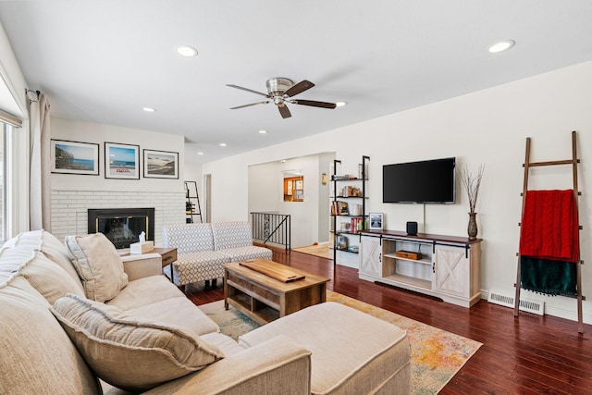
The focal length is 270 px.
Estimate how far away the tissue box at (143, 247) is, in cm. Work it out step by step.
Endpoints: (129, 249), (154, 246)
Physical size ≈ 26.6 cm
Size in pixels = √((154 − 129)² + (249 − 246)²) = 25 px
Depth = focal length × physical size ÷ size in pixels = 270 × 26.6 ÷ 25 = 287.3 cm
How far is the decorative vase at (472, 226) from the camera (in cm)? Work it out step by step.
Endpoints: (472, 212), (472, 240)
Physical size ≈ 33.0 cm
Size in pixels = 240 − 212 = 28 px
Depth = focal length × physical size ÷ size in pixels = 270 × 33.0 ÷ 28 = 318.2 cm
